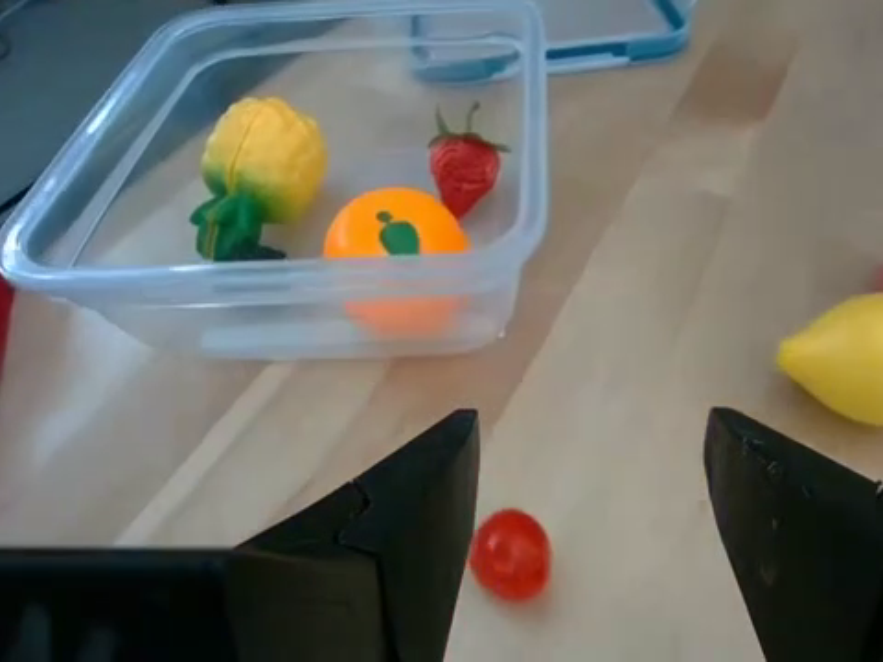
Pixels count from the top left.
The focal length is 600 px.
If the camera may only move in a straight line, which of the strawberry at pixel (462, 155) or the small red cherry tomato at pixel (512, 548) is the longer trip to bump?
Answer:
the strawberry
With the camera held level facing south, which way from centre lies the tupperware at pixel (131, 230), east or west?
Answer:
east
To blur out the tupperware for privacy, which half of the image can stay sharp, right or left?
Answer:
right
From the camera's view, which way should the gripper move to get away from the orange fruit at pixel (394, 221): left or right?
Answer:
right
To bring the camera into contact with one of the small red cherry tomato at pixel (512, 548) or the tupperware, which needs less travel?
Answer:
the small red cherry tomato
